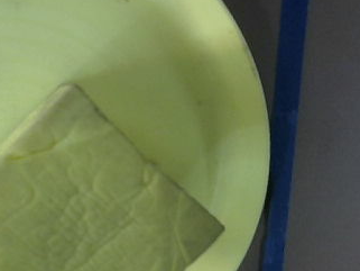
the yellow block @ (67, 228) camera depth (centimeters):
15.0
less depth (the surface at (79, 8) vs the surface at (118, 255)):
surface at (118, 255)
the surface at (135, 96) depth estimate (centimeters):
19.2
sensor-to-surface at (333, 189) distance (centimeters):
21.5
